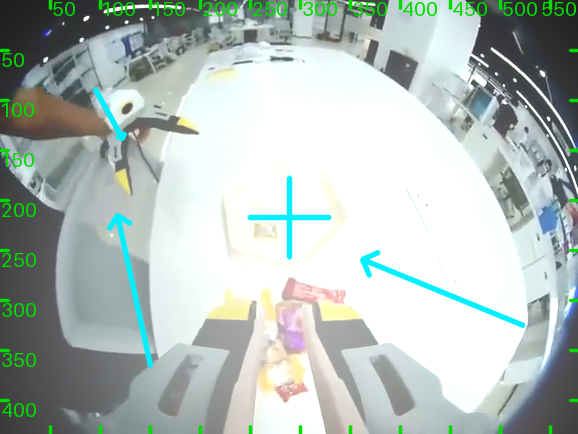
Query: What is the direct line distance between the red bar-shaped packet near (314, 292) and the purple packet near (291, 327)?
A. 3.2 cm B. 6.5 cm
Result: B.
